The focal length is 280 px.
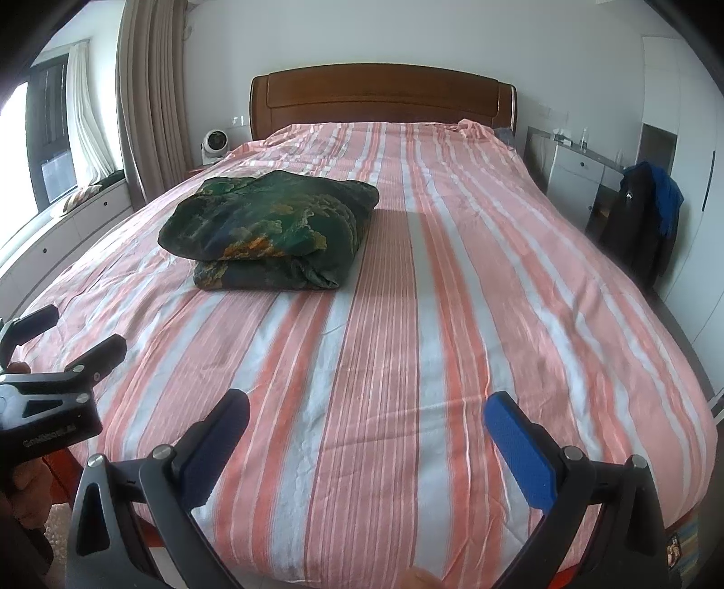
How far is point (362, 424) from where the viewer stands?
23.3cm

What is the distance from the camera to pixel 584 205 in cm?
126.3

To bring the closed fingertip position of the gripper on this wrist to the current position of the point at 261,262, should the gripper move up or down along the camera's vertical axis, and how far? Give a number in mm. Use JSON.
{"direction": "up", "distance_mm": 103}

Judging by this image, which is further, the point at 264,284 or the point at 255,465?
the point at 264,284

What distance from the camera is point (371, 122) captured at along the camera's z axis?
1.37 m

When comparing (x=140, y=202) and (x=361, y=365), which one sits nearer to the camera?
(x=361, y=365)

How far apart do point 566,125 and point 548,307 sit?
1.98 meters

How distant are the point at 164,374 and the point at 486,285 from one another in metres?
0.46

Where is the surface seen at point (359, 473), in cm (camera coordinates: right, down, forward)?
(-0.4, 13.0, 19.9)

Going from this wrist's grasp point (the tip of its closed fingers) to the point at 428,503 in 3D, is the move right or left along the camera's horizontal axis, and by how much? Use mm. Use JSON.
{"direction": "right", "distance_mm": 49}

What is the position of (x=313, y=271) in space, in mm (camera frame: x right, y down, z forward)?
(-67, -54, 360)

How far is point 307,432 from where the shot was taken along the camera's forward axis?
225 mm

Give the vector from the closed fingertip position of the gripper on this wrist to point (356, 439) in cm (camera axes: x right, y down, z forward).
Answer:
(-0.8, 7.2, 9.2)

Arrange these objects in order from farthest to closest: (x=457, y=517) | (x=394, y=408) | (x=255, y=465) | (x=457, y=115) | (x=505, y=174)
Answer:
(x=457, y=115)
(x=505, y=174)
(x=394, y=408)
(x=255, y=465)
(x=457, y=517)

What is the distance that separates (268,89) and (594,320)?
2.15 m

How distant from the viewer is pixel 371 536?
15.9 centimetres

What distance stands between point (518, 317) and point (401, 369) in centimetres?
19.6

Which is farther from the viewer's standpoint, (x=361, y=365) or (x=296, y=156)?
(x=296, y=156)

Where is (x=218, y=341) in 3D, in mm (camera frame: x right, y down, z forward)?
(-176, 36, 301)

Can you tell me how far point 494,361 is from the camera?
0.29 metres

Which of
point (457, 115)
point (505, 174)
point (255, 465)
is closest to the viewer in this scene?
point (255, 465)

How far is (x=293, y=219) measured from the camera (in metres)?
0.33

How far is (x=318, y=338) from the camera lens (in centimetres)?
30.9

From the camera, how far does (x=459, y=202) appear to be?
0.70 m

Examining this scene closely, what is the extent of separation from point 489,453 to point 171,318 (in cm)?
42.1

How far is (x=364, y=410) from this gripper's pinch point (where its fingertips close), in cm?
12.6

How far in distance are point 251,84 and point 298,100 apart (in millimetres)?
478
